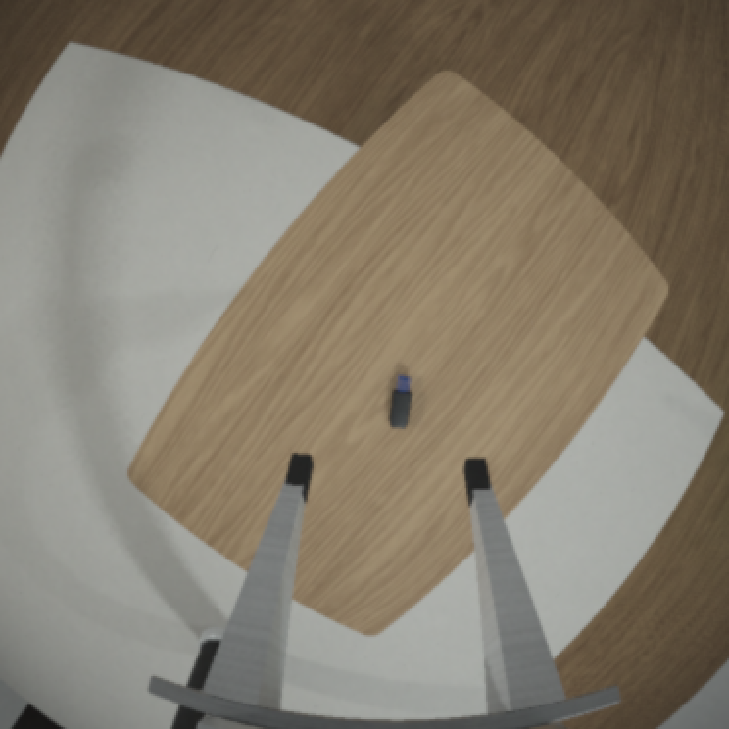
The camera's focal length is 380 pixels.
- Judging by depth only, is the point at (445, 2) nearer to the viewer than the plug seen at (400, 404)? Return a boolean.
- false
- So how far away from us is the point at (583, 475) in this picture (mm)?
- Close to 393 millimeters.
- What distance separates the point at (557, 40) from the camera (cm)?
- 90.4 centimeters.
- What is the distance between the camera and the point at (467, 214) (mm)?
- About 347 millimeters from the camera.
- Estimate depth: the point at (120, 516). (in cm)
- I'd estimate 40.0 centimeters.
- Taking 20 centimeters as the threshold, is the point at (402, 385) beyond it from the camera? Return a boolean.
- true
